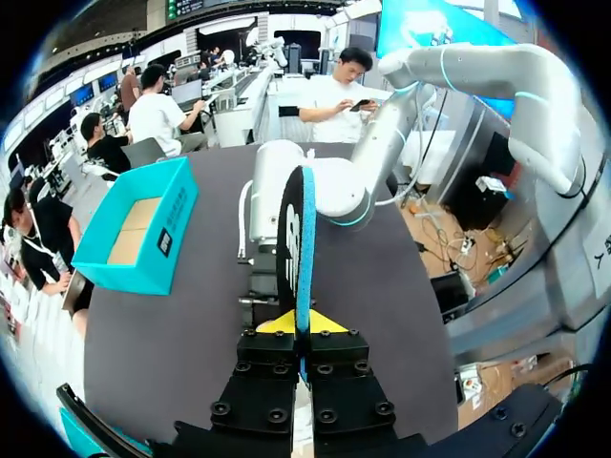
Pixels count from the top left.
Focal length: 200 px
As far as I can tell, the point at (418, 255) is 489 millimetres from the camera.
The depth of the point at (231, 248) is 478 millimetres.
Seen from the camera, the point at (326, 135) lies at a depth of 1248 millimetres.
Seen from the camera, of the point at (263, 73) and the point at (140, 155) the further one is the point at (263, 73).
The distance between the lens and the point at (411, 369) is 310 millimetres.
Looking through the camera, the point at (322, 150) is about 793 millimetres away.
The point at (322, 150) and the point at (326, 135) sit about 557 millimetres from each other.
